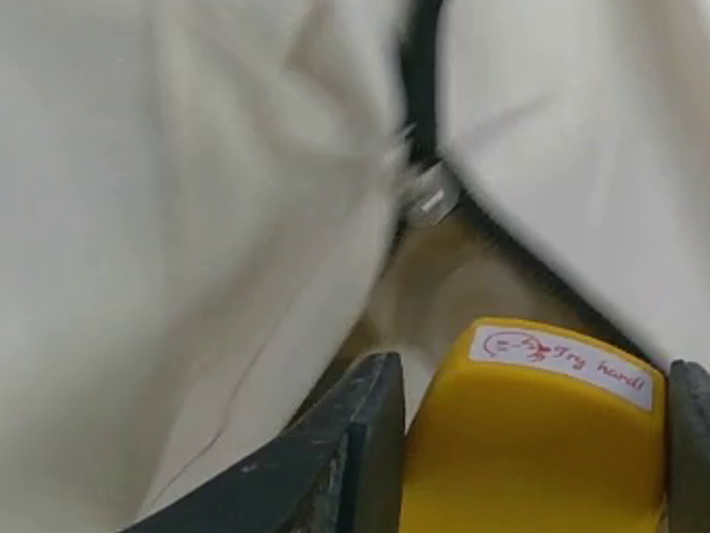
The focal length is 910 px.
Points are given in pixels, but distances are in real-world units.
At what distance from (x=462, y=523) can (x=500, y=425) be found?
0.018m

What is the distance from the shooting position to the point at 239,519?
8.6 centimetres

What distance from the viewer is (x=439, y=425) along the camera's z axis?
0.130 metres

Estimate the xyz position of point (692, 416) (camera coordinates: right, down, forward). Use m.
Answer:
(0.043, 0.020, 0.111)

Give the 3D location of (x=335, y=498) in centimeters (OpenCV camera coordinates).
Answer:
(-0.2, 2.4, 9.7)

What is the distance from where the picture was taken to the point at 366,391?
12.7 cm

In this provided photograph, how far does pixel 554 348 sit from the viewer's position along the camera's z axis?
12.9cm

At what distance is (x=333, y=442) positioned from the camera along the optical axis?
10.6cm

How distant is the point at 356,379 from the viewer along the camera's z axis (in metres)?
0.135

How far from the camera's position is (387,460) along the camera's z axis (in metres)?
0.124

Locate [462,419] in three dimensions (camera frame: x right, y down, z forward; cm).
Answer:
(1.6, 2.2, 12.9)

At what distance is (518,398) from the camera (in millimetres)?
126

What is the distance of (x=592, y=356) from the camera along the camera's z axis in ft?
0.423
